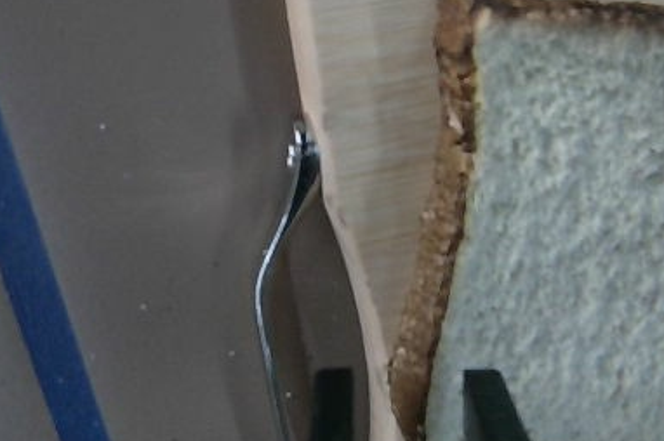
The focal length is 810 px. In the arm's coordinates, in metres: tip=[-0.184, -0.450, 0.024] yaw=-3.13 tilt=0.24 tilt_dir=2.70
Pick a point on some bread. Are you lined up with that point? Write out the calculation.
Bread: at (661, 202)
Spot straight below the gripper: (408, 419)
Error right in the picture ~ 0.050 m
Error up in the picture ~ 0.041 m
Picture right, in the arm's axes = (cos(yaw), sin(yaw)) = (cos(-3.13), sin(-3.13)) = (-1.000, -0.012)
Picture up, in the arm's axes = (-sin(yaw), cos(yaw)) = (0.012, -1.000)
Move = error right * picture right + error up * picture up = 0.050 * (-1.000, -0.012) + 0.041 * (0.012, -1.000) = (-0.050, -0.042) m
Target = tip + move = (-0.184, -0.450) + (-0.050, -0.042) = (-0.234, -0.492) m
Distance to move = sqrt((-0.050)**2 + (-0.042)**2) = 0.065 m
Lined up (within 0.02 m)? 0.065 >= 0.02, so no
